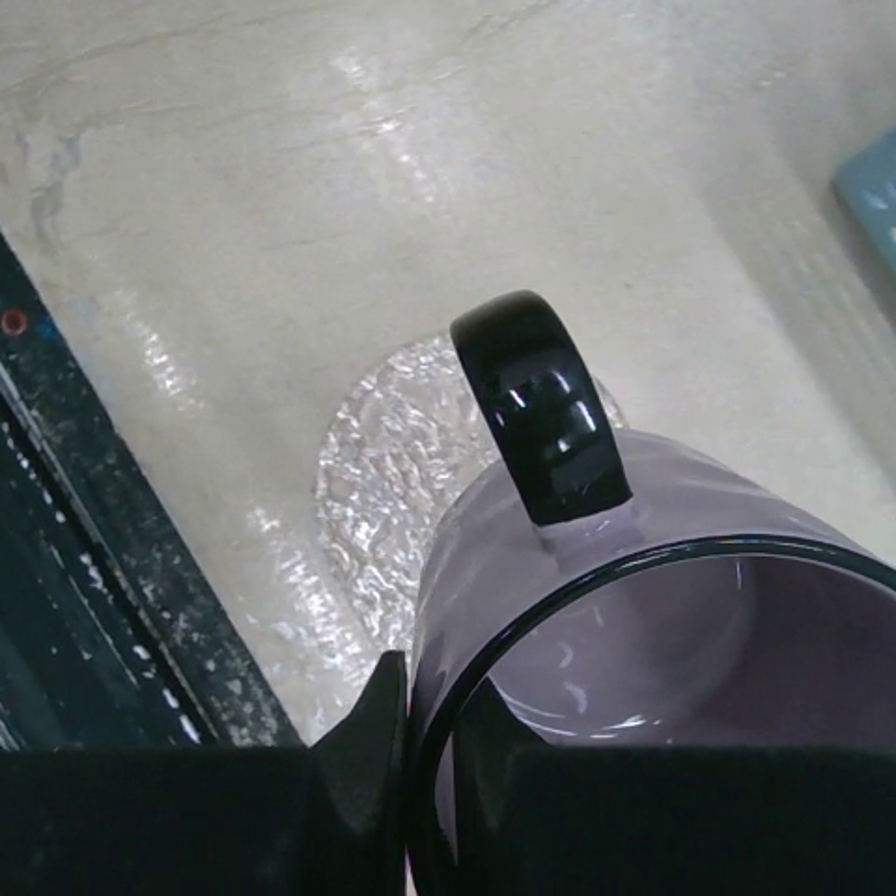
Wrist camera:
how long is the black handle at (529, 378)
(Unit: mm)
34
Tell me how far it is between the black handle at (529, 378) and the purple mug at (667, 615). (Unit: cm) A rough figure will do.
8
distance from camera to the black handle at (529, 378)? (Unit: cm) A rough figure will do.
11
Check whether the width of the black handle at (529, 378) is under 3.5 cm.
yep
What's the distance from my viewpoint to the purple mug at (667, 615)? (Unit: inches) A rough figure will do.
7
